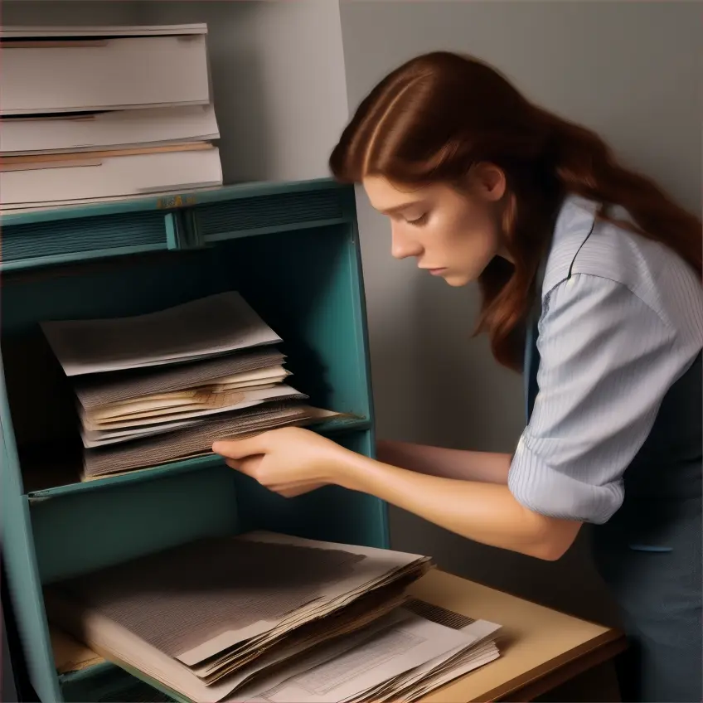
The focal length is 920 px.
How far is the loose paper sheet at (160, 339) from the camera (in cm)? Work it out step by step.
Edges: (53, 353), (263, 319)
Real span ≈ 28.9 cm
Span in pixels = sqrt((263 - 53)^2 + (353 - 319)^2) = 213 px
Distance = focal length * real span / span in pixels = 920 * 28.9 / 213 = 124.8 cm
